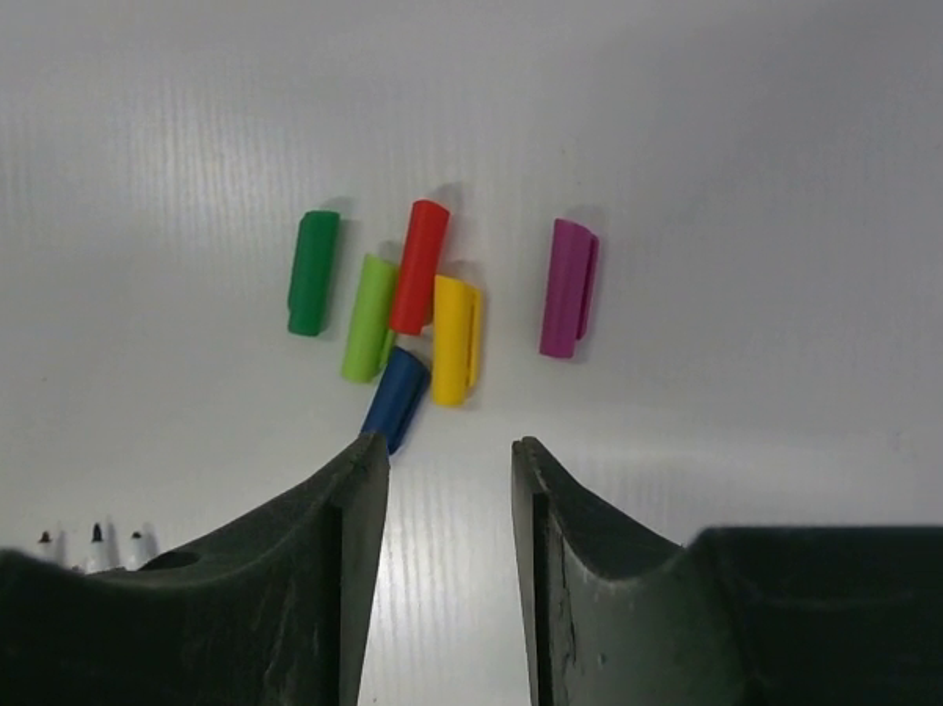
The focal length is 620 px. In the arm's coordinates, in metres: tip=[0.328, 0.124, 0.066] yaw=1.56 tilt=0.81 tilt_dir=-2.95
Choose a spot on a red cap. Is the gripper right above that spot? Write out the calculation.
Red cap: at (427, 223)
Where the gripper would land: (499, 408)
Gap right in the picture ≈ -0.021 m
Gap up in the picture ≈ 0.059 m
Picture right, in the arm's axes = (cos(yaw), sin(yaw)) = (cos(1.56), sin(1.56)) = (0.011, 1.000)
Picture up, in the arm's axes = (-sin(yaw), cos(yaw)) = (-1.000, 0.011)
Move = gap right · picture right + gap up · picture up = -0.021 · (0.011, 1.000) + 0.059 · (-1.000, 0.011) = (-0.059, -0.020) m
Goal = tip + move = (0.328, 0.124) + (-0.059, -0.020) = (0.269, 0.104) m
Length of the move = √((-0.059)² + (-0.020)²) = 0.062 m
Lined up (within 0.02 m)? 0.062 ≥ 0.02, so no
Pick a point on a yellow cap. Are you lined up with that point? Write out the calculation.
Yellow cap: at (455, 298)
Where the gripper would land: (499, 408)
Gap right in the picture ≈ -0.012 m
Gap up in the picture ≈ 0.036 m
Picture right, in the arm's axes = (cos(yaw), sin(yaw)) = (cos(1.56), sin(1.56)) = (0.011, 1.000)
Picture up, in the arm's axes = (-sin(yaw), cos(yaw)) = (-1.000, 0.011)
Move = gap right · picture right + gap up · picture up = -0.012 · (0.011, 1.000) + 0.036 · (-1.000, 0.011) = (-0.036, -0.012) m
Goal = tip + move = (0.328, 0.124) + (-0.036, -0.012) = (0.292, 0.112) m
Length of the move = √((-0.036)² + (-0.012)²) = 0.038 m
Lined up (within 0.02 m)? 0.038 ≥ 0.02, so no
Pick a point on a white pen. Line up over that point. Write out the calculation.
White pen: at (101, 549)
Where the gripper would land: (499, 408)
Gap right in the picture ≈ -0.153 m
Gap up in the picture ≈ -0.060 m
Picture right, in the arm's axes = (cos(yaw), sin(yaw)) = (cos(1.56), sin(1.56)) = (0.011, 1.000)
Picture up, in the arm's axes = (-sin(yaw), cos(yaw)) = (-1.000, 0.011)
Move = gap right · picture right + gap up · picture up = -0.153 · (0.011, 1.000) + (-0.060) · (-1.000, 0.011) = (0.058, -0.154) m
Goal = tip + move = (0.328, 0.124) + (0.058, -0.154) = (0.386, -0.030) m
Length of the move = √(0.058² + (-0.154)²) = 0.165 m
Lined up before moving (within 0.02 m)? 0.165 ≥ 0.02, so no
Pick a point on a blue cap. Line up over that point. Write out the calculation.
Blue cap: at (404, 385)
Where the gripper would land: (499, 408)
Gap right in the picture ≈ -0.030 m
Gap up in the picture ≈ 0.008 m
Picture right, in the arm's axes = (cos(yaw), sin(yaw)) = (cos(1.56), sin(1.56)) = (0.011, 1.000)
Picture up, in the arm's axes = (-sin(yaw), cos(yaw)) = (-1.000, 0.011)
Move = gap right · picture right + gap up · picture up = -0.030 · (0.011, 1.000) + 0.008 · (-1.000, 0.011) = (-0.008, -0.030) m
Goal = tip + move = (0.328, 0.124) + (-0.008, -0.030) = (0.320, 0.094) m
Length of the move = √((-0.008)² + (-0.030)²) = 0.031 m
Lined up before moving (within 0.02 m)? 0.031 ≥ 0.02, so no
